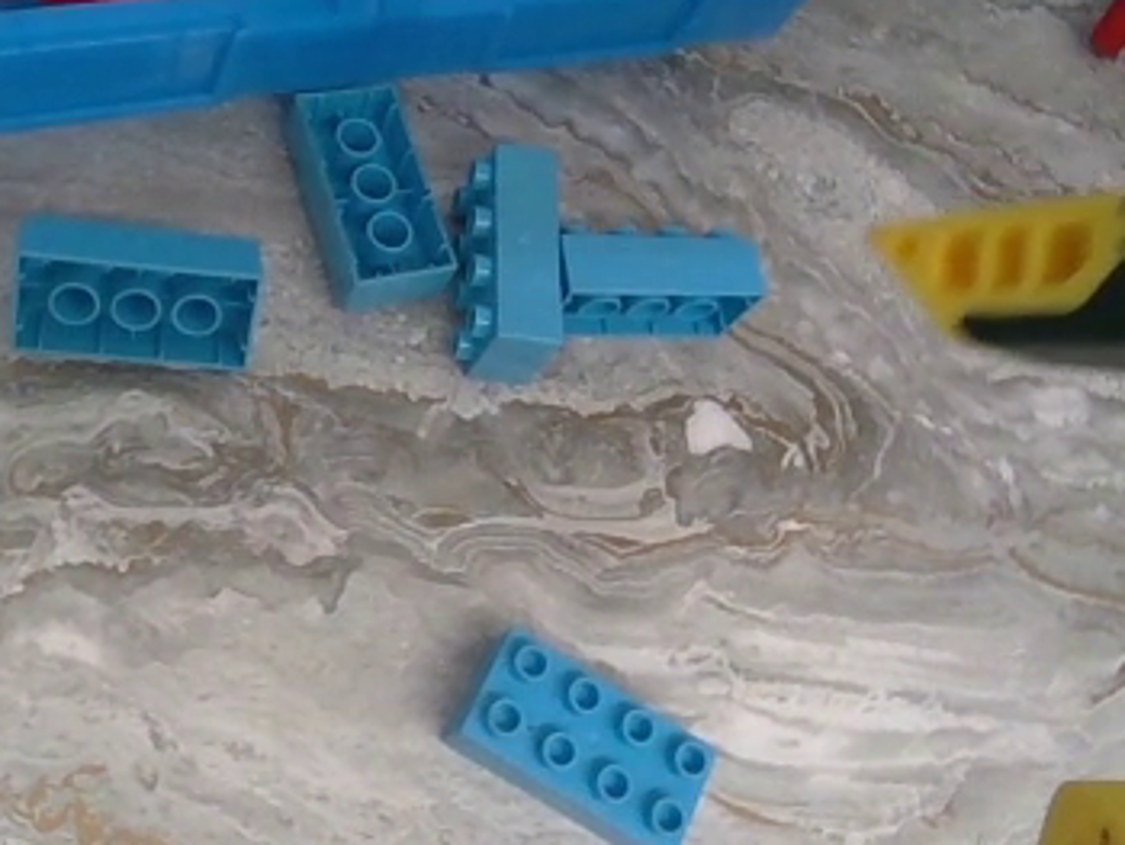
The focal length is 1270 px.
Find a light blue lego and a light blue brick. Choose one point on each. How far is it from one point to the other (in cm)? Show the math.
Light blue lego: pixel (377, 216), depth ~ 36.3 cm
Light blue brick: pixel (512, 310), depth ~ 35.2 cm
Offset across the image ~ 4.6 cm
Depth offset = 36.3 - 35.2 = 1.1 cm
Total distance = sqrt(offset across the image**2 + depth offset**2) = sqrt(4.6**2 + 1.1**2) = 4.7 cm
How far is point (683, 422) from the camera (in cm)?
38.9
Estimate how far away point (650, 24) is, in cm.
39.8
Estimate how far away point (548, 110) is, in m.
0.422
